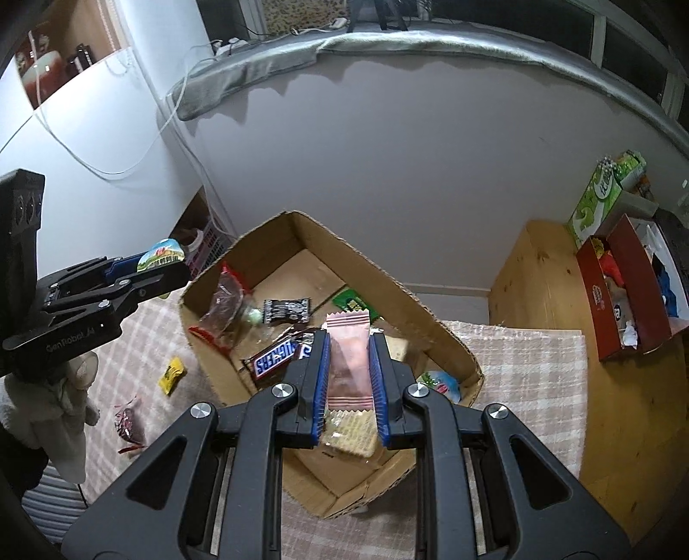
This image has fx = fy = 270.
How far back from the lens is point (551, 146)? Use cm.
40.7
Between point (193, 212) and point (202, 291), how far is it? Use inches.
26.4
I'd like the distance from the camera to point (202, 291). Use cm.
25.9
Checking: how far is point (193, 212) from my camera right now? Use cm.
78.0
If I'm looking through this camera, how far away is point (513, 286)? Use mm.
702
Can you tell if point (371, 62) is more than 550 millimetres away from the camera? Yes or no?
no
